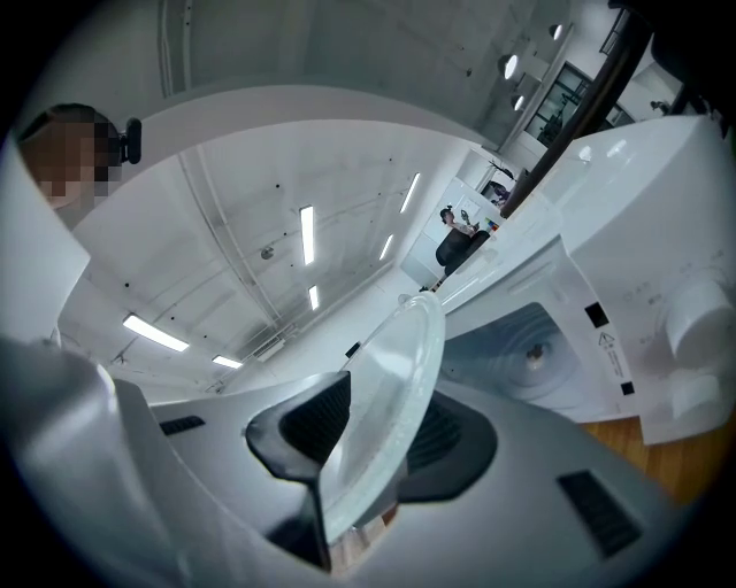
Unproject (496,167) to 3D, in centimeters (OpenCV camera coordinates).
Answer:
(271.0, -267.9, 288.4)

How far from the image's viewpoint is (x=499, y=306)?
0.385 ft

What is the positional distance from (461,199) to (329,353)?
198.54 inches

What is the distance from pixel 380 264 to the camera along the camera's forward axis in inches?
237.98

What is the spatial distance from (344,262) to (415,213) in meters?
2.58

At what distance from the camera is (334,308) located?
16.277ft

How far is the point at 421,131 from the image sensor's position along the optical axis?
8.272 feet

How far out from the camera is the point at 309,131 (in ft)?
5.17

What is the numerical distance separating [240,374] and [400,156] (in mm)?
6006

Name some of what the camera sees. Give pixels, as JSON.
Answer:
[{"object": "plate", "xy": [397, 392]}]

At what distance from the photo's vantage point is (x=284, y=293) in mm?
3457

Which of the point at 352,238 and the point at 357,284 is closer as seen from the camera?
the point at 352,238

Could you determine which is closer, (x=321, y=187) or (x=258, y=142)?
(x=258, y=142)

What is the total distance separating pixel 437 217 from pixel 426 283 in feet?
7.47

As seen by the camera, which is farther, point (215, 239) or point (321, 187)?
point (321, 187)

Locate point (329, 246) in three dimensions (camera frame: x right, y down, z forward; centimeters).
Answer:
(-89.2, -86.6, 344.7)

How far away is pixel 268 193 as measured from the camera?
1873 millimetres

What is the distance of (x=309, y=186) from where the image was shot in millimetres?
2204
